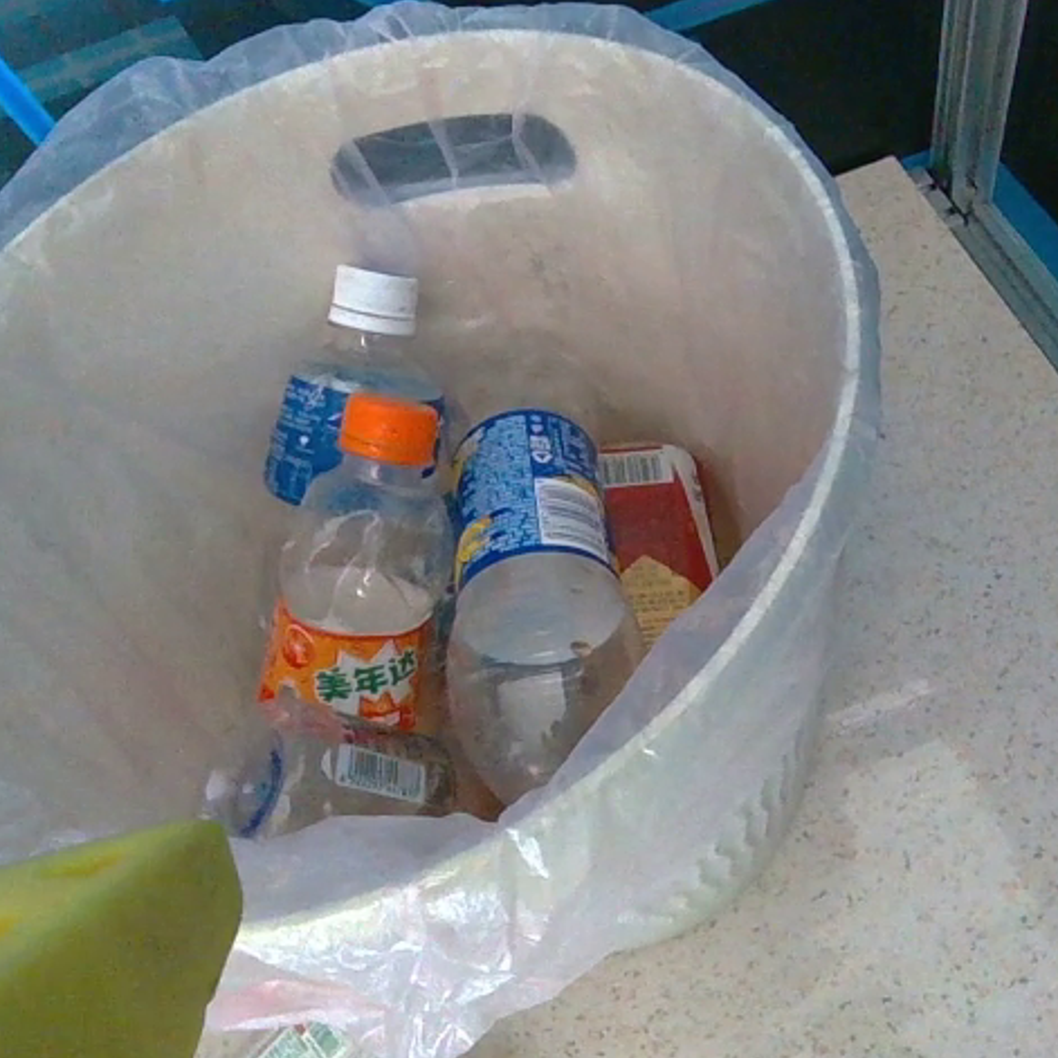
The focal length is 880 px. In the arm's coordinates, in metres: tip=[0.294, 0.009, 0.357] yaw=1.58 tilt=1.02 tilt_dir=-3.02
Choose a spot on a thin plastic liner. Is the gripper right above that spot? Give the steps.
Thin plastic liner: pixel (672, 776)
Where the gripper would land: (808, 1026)
Gap right in the image ≈ -0.009 m
Gap up in the image ≈ 0.026 m
Image right, in the arm's axes = (cos(yaw), sin(yaw)) = (cos(1.58), sin(1.58)) = (-0.009, 1.000)
Image up, in the arm's axes = (-sin(yaw), cos(yaw)) = (-1.000, -0.009)
Move = gap right × image right + gap up × image up = -0.009 × (-0.009, 1.000) + 0.026 × (-1.000, -0.009) = (-0.026, -0.009) m
Target = tip + move = (0.294, 0.009) + (-0.026, -0.009) = (0.268, 0.000) m
Length of the move = √((-0.026)² + (-0.009)²) = 0.028 m
Lined up (within 0.02 m)? 0.028 ≥ 0.02, so no
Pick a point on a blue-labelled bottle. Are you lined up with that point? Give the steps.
Blue-labelled bottle: pixel (529, 551)
Where the gripper would land: (808, 1026)
Gap right in the image ≈ -0.067 m
Gap up in the image ≈ 0.124 m
Image right, in the arm's axes = (cos(yaw), sin(yaw)) = (cos(1.58), sin(1.58)) = (-0.009, 1.000)
Image up, in the arm's axes = (-sin(yaw), cos(yaw)) = (-1.000, -0.009)
Move = gap right × image right + gap up × image up = -0.067 × (-0.009, 1.000) + 0.124 × (-1.000, -0.009) = (-0.123, -0.068) m
Target = tip + move = (0.294, 0.009) + (-0.123, -0.068) = (0.171, -0.059) m
Length of the move = √((-0.123)² + (-0.068)²) = 0.141 m
Lined up (within 0.02 m)? 0.141 ≥ 0.02, so no
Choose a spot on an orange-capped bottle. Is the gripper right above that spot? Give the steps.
Orange-capped bottle: pixel (358, 596)
Where the gripper would land: (808, 1026)
Gap right in the image ≈ -0.123 m
Gap up in the image ≈ 0.112 m
Image right, in the arm's axes = (cos(yaw), sin(yaw)) = (cos(1.58), sin(1.58)) = (-0.009, 1.000)
Image up, in the arm's axes = (-sin(yaw), cos(yaw)) = (-1.000, -0.009)
Move = gap right × image right + gap up × image up = -0.123 × (-0.009, 1.000) + 0.112 × (-1.000, -0.009) = (-0.111, -0.124) m
Target = tip + move = (0.294, 0.009) + (-0.111, -0.124) = (0.183, -0.115) m
Length of the move = √((-0.111)² + (-0.124)²) = 0.166 m
Lined up (within 0.02 m)? 0.166 ≥ 0.02, so no
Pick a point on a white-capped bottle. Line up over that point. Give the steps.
White-capped bottle: pixel (349, 351)
Where the gripper would land: (808, 1026)
Gap right in the image ≈ -0.140 m
Gap up in the image ≈ 0.212 m
Image right, in the arm's axes = (cos(yaw), sin(yaw)) = (cos(1.58), sin(1.58)) = (-0.009, 1.000)
Image up, in the arm's axes = (-sin(yaw), cos(yaw)) = (-1.000, -0.009)
Move = gap right × image right + gap up × image up = -0.140 × (-0.009, 1.000) + 0.212 × (-1.000, -0.009) = (-0.211, -0.142) m
Target = tip + move = (0.294, 0.009) + (-0.211, -0.142) = (0.083, -0.133) m
Length of the move = √((-0.211)² + (-0.142)²) = 0.254 m
Lined up already (within 0.02 m)? 0.254 ≥ 0.02, so no
